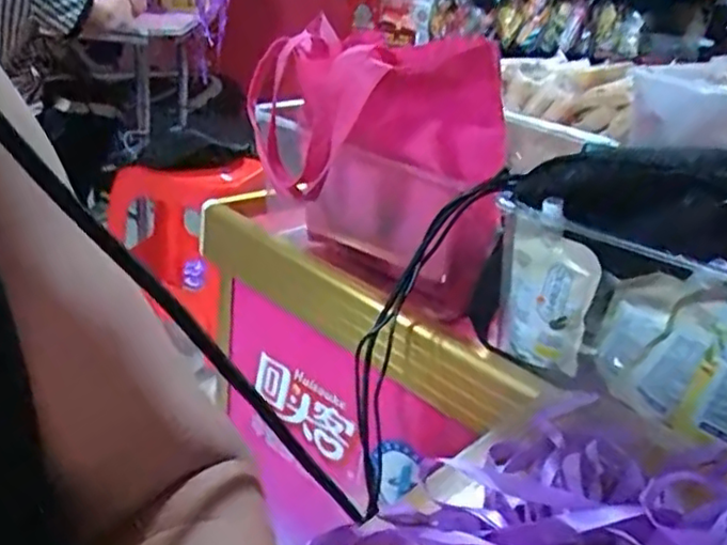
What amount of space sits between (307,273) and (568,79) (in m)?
0.461

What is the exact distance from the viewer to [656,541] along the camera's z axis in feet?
1.035

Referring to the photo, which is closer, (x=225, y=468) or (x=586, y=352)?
(x=225, y=468)

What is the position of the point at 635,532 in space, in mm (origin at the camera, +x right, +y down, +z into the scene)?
(124, 118, 322)

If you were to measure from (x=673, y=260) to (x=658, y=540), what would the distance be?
0.722ft

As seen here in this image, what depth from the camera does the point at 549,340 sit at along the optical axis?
55.7 cm

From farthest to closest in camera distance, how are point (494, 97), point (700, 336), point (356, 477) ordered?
point (356, 477) > point (494, 97) > point (700, 336)

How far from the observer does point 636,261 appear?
52.0cm

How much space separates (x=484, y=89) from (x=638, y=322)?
0.727ft

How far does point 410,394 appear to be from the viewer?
2.097ft

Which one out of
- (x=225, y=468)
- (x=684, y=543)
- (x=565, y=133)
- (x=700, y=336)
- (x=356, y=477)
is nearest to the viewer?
(x=225, y=468)

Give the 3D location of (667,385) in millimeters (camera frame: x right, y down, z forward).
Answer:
(226, 84, 526)

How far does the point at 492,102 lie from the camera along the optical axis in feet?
1.893

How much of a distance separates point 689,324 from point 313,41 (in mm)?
381

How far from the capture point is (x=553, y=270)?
54.8cm

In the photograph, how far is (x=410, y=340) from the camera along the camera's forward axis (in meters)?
0.619

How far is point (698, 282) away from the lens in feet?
1.577

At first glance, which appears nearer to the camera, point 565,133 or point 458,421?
point 458,421

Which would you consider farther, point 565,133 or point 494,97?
point 565,133

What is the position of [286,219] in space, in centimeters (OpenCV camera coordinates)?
(-8.4, -5.7, 76.8)

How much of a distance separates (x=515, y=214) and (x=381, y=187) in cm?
15.2

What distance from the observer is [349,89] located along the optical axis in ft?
1.899

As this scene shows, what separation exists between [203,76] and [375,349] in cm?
168.4
